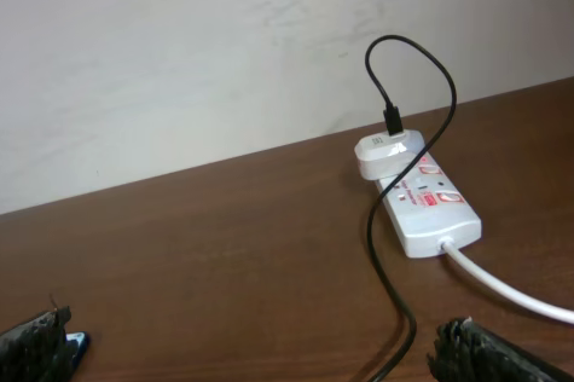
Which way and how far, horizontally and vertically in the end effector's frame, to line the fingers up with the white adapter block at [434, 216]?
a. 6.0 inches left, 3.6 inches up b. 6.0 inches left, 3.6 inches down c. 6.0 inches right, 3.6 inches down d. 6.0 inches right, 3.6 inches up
c
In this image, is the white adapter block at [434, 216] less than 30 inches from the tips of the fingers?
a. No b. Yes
b
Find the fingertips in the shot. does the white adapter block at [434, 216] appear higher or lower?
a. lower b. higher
b
